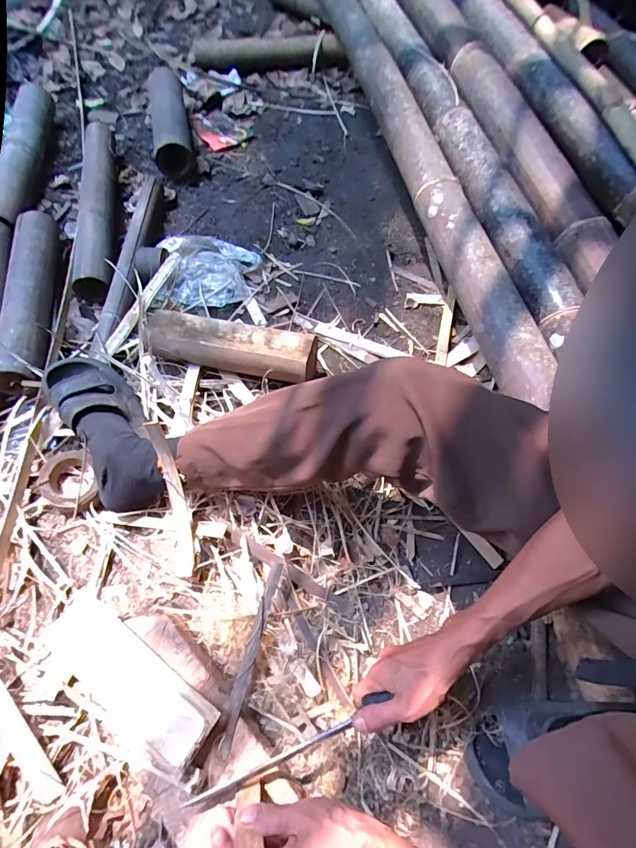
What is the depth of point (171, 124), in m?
0.93
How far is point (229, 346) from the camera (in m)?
0.66
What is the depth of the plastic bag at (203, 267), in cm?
83.2
